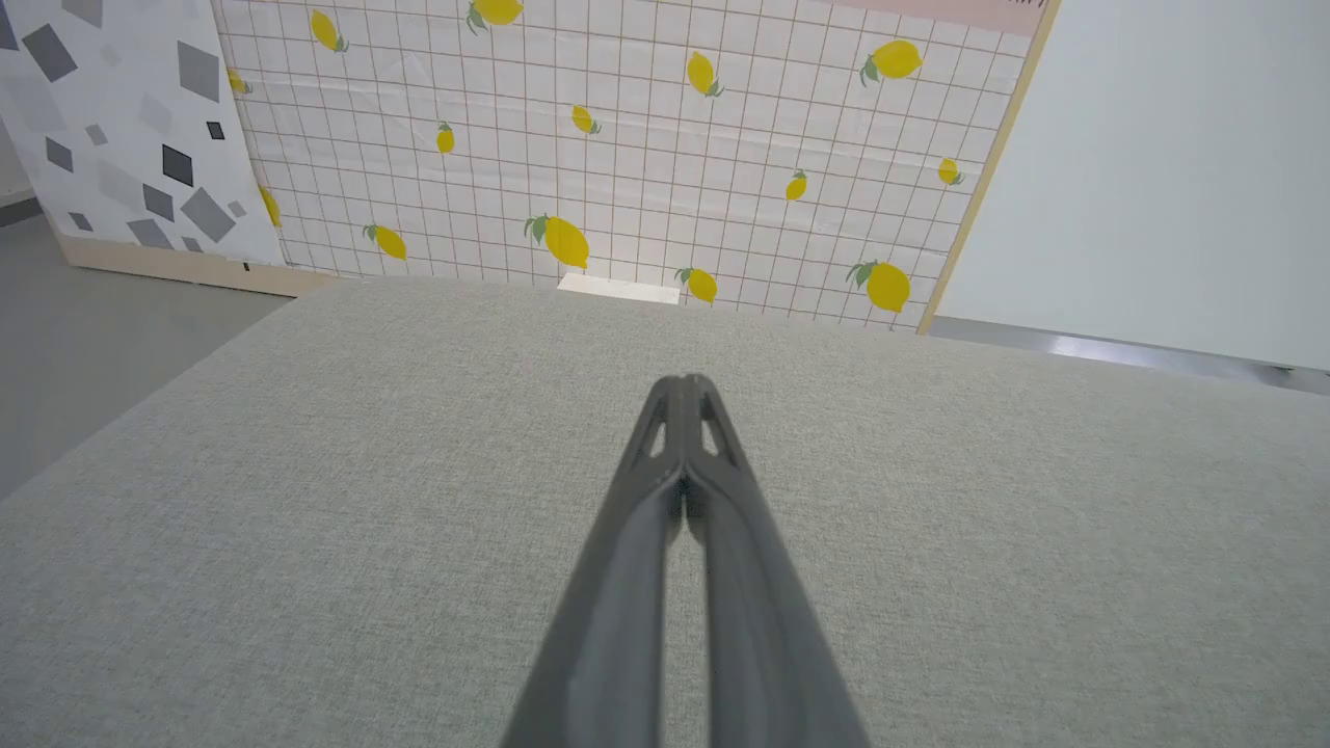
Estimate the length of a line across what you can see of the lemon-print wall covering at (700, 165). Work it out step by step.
True span ~ 127.2 cm
Endpoints: (255, 165), (984, 165)
Span in pixels = 984 - 255 = 729 px
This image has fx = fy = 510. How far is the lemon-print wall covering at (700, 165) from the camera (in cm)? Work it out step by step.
Distance from the camera = focal length * true span / span in pixels = 510 * 127.2 / 729 = 89.0 cm
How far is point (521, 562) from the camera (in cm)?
21.2
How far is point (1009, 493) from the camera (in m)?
0.269
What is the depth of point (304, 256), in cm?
101.2
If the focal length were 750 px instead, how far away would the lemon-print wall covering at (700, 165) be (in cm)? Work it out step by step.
Distance from the camera = focal length * true span / span in pixels = 750 * 127.2 / 729 = 130.9 cm
